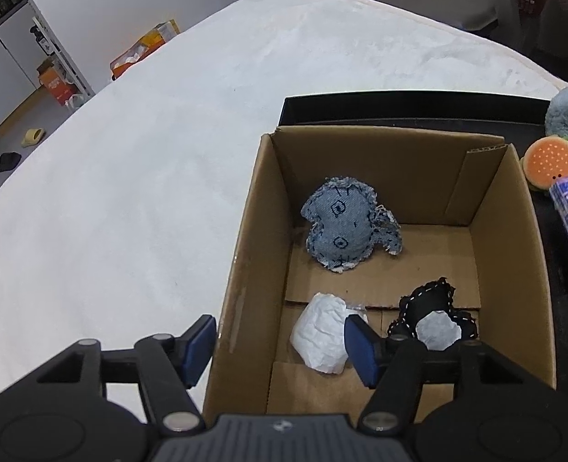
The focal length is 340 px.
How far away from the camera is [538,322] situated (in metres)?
0.128

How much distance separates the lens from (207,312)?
26.5cm

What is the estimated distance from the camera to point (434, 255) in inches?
9.31

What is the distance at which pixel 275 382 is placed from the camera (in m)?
0.211

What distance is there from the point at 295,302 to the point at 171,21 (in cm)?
154.1

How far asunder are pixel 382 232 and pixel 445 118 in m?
0.174

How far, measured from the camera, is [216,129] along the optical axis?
393 millimetres

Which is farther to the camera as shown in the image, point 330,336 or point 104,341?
point 104,341

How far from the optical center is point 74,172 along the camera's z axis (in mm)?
439

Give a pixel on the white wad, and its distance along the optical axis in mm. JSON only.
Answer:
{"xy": [322, 340], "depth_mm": 197}

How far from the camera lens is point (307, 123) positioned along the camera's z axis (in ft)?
1.151

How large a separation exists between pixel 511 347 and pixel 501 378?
0.109 metres

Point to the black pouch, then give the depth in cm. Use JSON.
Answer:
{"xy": [435, 322], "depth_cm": 19.5}

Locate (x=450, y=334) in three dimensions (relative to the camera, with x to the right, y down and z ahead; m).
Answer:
(0.106, 0.065, 0.191)

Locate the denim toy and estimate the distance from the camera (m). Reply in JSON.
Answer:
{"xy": [343, 228], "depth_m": 0.226}

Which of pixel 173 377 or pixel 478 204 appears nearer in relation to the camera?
pixel 173 377

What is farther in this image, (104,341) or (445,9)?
(445,9)

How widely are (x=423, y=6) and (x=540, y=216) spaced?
0.527m

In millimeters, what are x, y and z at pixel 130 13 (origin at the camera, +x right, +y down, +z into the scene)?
(-676, -974, 1173)

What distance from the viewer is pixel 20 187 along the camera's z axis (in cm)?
47.9
